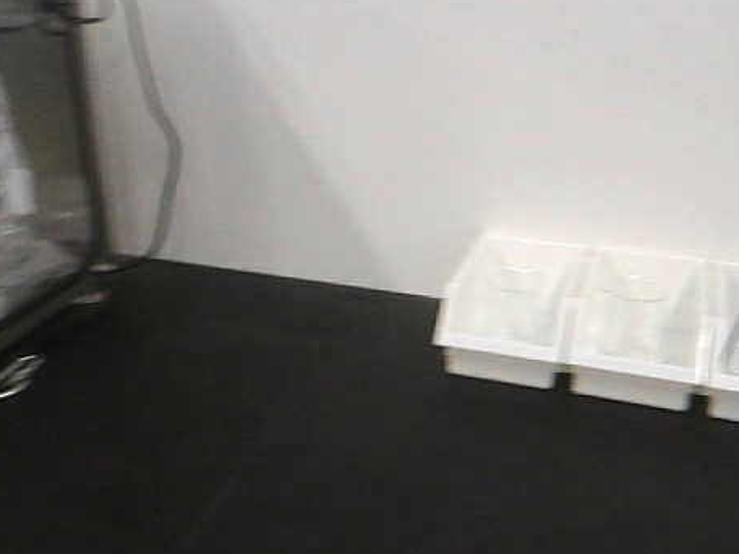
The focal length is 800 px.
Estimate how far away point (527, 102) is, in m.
1.069
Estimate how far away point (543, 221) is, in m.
1.126
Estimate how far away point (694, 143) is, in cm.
103.1
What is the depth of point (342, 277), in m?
1.269
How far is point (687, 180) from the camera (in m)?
1.049
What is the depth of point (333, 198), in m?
1.225
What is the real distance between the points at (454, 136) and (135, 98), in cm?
53.6
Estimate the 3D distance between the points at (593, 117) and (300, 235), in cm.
49.2
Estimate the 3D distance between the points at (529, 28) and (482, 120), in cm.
13.6
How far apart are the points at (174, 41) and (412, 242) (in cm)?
47.7
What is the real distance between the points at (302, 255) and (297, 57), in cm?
30.6
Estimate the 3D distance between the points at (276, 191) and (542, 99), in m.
0.440
